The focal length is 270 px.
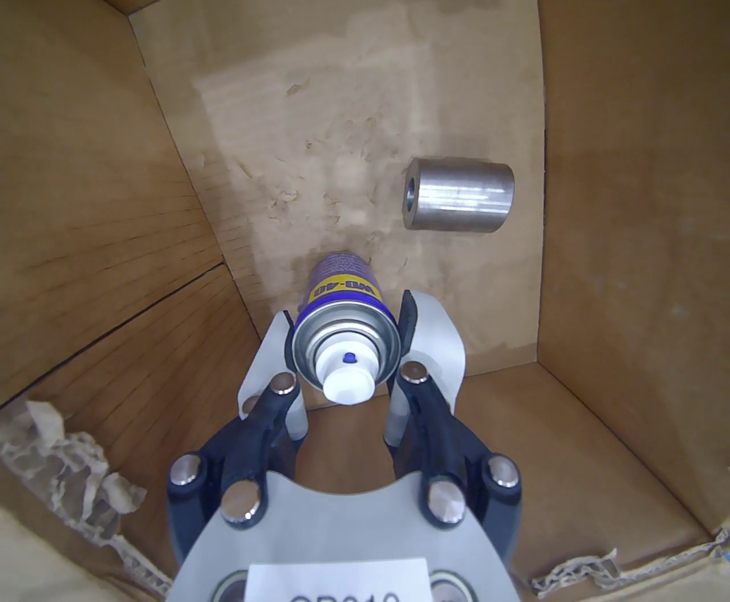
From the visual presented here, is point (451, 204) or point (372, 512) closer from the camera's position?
point (372, 512)

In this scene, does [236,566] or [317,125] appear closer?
[236,566]

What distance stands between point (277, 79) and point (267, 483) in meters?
0.202

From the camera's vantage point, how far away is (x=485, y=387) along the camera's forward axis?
0.228m

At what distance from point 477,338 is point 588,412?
88 millimetres

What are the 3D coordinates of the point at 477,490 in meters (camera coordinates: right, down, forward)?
(0.031, 0.049, 0.071)

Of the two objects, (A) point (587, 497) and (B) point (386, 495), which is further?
(A) point (587, 497)

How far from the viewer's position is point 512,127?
17.2cm

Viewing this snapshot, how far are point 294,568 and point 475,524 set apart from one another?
0.144ft

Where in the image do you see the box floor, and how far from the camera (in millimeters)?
[353,114], 167 millimeters

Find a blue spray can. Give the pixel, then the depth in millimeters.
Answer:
(343, 310), 100 millimeters

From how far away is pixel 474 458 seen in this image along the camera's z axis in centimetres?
7.4

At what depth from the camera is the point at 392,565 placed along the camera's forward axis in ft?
0.205

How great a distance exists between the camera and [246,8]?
14.4 centimetres

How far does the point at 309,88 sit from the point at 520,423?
0.848 ft

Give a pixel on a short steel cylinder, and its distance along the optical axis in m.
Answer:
(459, 194), 0.151 m

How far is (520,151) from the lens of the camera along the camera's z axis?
6.98 inches

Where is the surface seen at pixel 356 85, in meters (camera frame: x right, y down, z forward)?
(0.000, -0.131, 0.161)

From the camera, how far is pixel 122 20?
0.137 m

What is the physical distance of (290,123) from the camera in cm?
16.8
